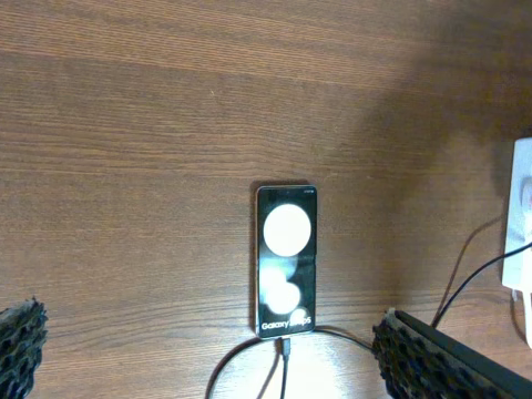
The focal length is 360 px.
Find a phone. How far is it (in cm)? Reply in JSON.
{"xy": [287, 204], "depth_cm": 38.3}
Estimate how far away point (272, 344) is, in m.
0.399
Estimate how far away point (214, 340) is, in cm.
37.9
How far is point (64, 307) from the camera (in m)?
0.334
